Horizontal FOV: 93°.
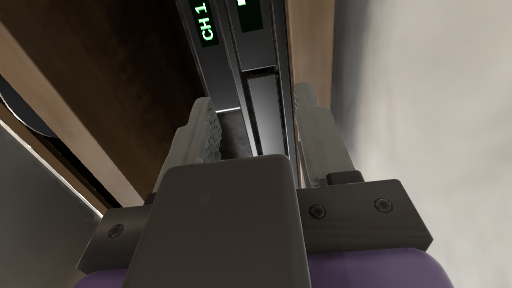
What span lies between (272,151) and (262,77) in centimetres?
8.2

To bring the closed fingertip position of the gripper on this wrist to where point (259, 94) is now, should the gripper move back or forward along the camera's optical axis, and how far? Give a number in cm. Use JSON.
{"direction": "forward", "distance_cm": 4.7}

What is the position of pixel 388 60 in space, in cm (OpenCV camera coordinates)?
(8.1, -5.1, 14.7)

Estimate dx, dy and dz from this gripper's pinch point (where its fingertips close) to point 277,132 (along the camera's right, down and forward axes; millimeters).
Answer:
(21, 12, 75)

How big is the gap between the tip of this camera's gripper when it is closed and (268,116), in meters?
0.063

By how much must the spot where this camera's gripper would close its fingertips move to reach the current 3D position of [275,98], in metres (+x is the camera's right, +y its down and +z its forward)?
(0.017, -0.016, 0.050)

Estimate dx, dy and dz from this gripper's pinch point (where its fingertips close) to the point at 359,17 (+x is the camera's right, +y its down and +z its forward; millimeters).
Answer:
(78, -72, 25)

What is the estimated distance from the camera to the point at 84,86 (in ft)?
0.701

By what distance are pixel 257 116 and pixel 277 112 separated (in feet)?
0.060

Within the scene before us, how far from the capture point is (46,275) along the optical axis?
70.0 cm

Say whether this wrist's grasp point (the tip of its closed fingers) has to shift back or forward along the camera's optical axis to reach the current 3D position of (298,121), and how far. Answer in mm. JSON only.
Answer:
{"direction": "back", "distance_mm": 39}

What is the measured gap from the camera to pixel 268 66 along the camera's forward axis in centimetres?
19.4

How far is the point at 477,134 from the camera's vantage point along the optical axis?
0.309ft

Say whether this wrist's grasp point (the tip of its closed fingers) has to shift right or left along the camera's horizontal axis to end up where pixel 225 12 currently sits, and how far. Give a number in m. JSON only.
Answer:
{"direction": "left", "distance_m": 0.021}

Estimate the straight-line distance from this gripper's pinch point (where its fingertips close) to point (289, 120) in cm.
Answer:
8.0

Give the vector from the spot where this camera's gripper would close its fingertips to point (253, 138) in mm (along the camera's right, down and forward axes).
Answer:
(-2, 17, 86)

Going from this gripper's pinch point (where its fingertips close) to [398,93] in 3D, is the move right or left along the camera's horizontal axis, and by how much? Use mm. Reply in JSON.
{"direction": "right", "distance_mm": 84}

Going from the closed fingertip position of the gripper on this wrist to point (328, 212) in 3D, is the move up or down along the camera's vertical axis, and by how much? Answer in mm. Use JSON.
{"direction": "down", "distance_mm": 42}

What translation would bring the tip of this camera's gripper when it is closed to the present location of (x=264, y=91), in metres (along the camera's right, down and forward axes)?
(0.008, -0.021, 0.046)
